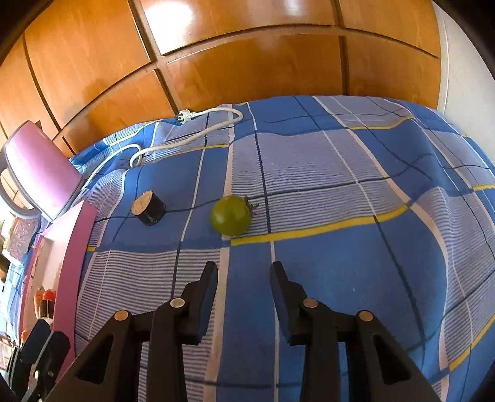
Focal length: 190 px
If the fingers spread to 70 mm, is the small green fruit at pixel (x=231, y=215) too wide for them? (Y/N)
N
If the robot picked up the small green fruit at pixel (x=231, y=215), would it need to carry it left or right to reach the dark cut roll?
left
